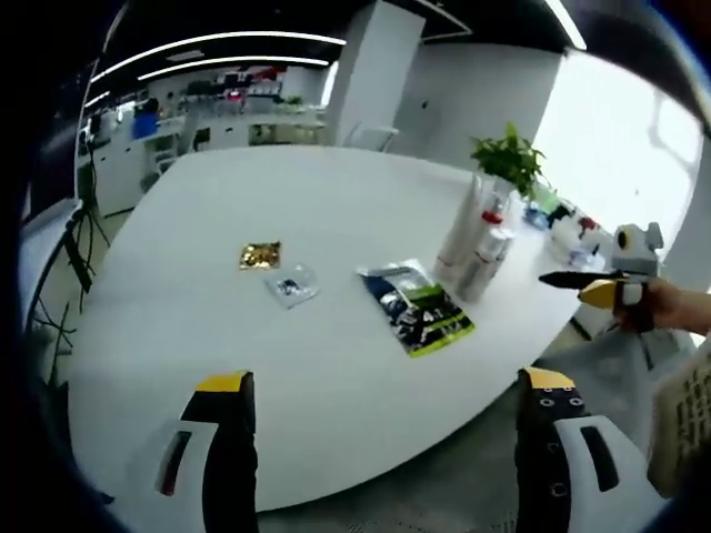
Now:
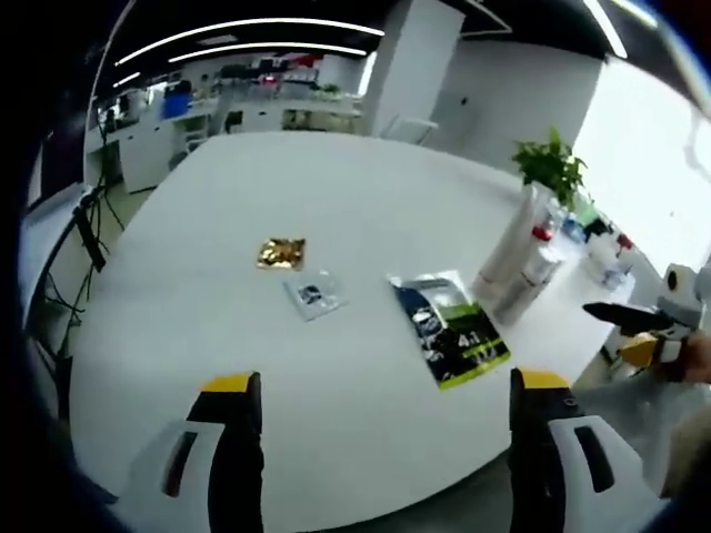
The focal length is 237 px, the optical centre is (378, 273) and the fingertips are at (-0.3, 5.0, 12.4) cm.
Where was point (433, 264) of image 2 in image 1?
[397, 255]
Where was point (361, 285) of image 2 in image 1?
[333, 276]
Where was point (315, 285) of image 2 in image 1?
[292, 279]
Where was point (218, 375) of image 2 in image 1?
[211, 374]
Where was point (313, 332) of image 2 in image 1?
[293, 318]
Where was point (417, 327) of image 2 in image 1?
[384, 307]
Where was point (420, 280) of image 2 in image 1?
[385, 269]
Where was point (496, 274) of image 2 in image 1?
[453, 257]
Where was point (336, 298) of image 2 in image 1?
[311, 289]
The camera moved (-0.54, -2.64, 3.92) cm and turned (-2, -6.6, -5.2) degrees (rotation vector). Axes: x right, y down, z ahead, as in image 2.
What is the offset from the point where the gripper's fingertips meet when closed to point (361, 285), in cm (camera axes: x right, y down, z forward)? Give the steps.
Match in image 1: (333, 276)
Lens distortion: small
Without the rotation = (333, 276) rotated by (2, 6.6, 5.2) degrees = (361, 265)
Parallax in y = 265 - 285 = -20 px
Pixels from centre = 265 - 273 = -8 px
Depth = (focal length · move down - pixels from centre · move ahead) / parallax = (237 · (-2.64) - (-8) · 3.92) / (-20) = (-625.68 - (-31.36)) / (-20) = -594.32 / (-20) = 29.7 cm
Right of the camera = (x - centre x) · depth / focal length = (361 - 378) · 29.7 / 237 = -2.1 cm
Down from the camera = (y - centre y) · depth / focal length = (285 - 273) · 29.7 / 237 = 1.5 cm
From the fingertips = (right, down, depth) - fingertips = (-2.1, 1.5, 29.7) - (-0.3, 5.0, 12.4) = (-1.8, -3.5, 17.3) cm
Would the fingertips close on that exact spot? no
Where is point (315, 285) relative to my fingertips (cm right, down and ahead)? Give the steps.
Match in image 1: (292, 279)
Lens distortion: small
Without the rotation = (292, 279) rotated by (2, 6.6, 5.2) degrees = (322, 264)
Parallax in y = 264 - 285 = -21 px
Pixels from centre = 264 - 273 = -9 px
Depth = (focal length · move down - pixels from centre · move ahead) / parallax = (237 · (-2.64) - (-9) · 3.92) / (-21) = (-625.68 - (-35.28)) / (-21) = -590.4 / (-21) = 28.1 cm
Right of the camera ≈ -7.7 cm
Down from the camera ≈ 1.5 cm
From the fingertips = (right, down, depth) - fingertips = (-7.7, 1.5, 28.1) - (-0.3, 5.0, 12.4) = (-7.4, -3.5, 15.7) cm
Would the fingertips close on that exact spot? no
